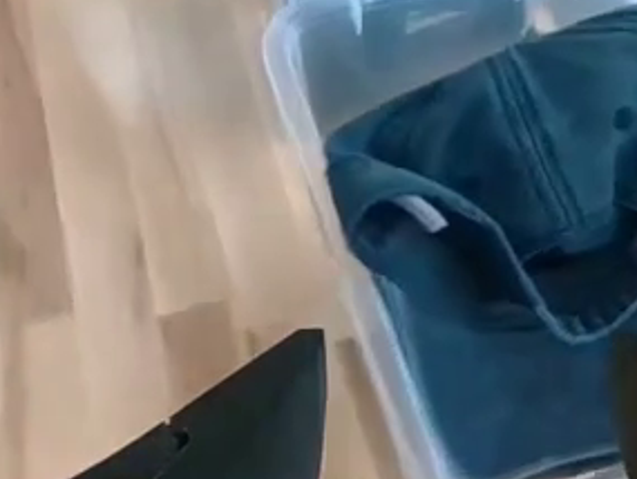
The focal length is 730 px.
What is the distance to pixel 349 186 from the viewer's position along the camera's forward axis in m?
0.276

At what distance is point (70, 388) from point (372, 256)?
21.8cm

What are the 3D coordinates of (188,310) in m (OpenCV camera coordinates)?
(-0.072, 0.040, 0.429)

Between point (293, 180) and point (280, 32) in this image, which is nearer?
point (280, 32)

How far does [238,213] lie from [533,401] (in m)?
0.220

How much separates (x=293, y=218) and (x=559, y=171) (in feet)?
0.663

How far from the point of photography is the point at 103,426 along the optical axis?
1.309ft

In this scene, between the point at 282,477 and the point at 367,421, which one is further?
the point at 367,421

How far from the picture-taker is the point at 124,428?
1.306ft

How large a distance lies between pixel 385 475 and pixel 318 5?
0.239 metres

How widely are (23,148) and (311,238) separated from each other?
0.637 feet

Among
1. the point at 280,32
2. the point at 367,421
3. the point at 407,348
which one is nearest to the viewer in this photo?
the point at 407,348

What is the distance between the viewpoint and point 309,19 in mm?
339

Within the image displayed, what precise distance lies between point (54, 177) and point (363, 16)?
23.4 centimetres

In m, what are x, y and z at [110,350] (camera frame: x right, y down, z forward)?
(-0.113, 0.061, 0.419)

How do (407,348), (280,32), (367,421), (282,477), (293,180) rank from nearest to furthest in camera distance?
(282,477), (407,348), (280,32), (367,421), (293,180)

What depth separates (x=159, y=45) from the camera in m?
0.523

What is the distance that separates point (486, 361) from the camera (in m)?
0.316

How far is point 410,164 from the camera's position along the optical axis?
0.311 metres

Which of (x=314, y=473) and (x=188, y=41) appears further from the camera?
(x=188, y=41)

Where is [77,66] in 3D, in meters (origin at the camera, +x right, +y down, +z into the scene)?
(-0.162, -0.118, 0.516)

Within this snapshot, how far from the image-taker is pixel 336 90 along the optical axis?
377 mm

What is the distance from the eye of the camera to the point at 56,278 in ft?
1.448
